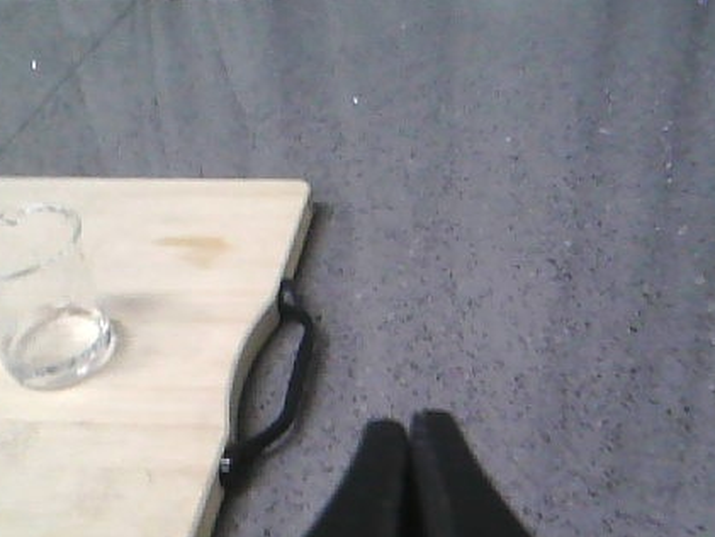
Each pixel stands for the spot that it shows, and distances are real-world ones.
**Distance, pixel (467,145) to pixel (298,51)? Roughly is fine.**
about 196 millimeters

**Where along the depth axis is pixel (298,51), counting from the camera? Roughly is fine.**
about 647 millimeters

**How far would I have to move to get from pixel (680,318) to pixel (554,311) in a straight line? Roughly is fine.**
about 57 millimeters

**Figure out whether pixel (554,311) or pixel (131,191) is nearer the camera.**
pixel (554,311)

